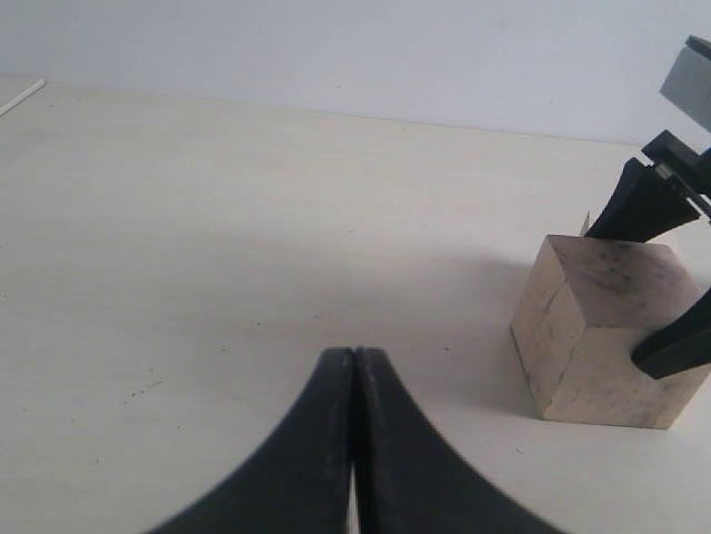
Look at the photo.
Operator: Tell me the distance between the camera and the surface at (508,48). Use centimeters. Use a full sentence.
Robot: In this image, the depth of the surface at (508,48) is roughly 61.3 centimeters.
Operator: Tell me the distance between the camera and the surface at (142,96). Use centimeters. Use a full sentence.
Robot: In this image, the depth of the surface at (142,96) is roughly 66.0 centimeters.
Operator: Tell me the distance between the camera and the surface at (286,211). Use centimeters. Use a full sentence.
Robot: In this image, the depth of the surface at (286,211) is roughly 47.9 centimeters.
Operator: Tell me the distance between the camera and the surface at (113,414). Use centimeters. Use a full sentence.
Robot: In this image, the depth of the surface at (113,414) is roughly 30.4 centimeters.
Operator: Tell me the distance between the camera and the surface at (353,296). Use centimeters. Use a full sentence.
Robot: In this image, the depth of the surface at (353,296) is roughly 39.5 centimeters.
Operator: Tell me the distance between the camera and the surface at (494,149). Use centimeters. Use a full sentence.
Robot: In this image, the depth of the surface at (494,149) is roughly 62.0 centimeters.
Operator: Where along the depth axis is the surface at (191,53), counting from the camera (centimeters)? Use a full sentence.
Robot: The distance between the camera and the surface at (191,53) comes out to 64.3 centimeters.
